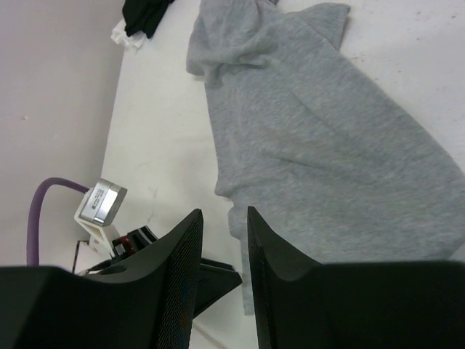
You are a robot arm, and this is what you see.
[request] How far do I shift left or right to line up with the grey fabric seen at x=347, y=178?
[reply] Lining my fingers up with the grey fabric seen at x=347, y=178 takes a sideways move of 4.3 inches to the right.
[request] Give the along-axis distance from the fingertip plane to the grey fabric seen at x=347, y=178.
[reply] Counting only the direction the gripper points, the grey fabric seen at x=347, y=178 is ahead of the jaw tips by 3.3 inches.
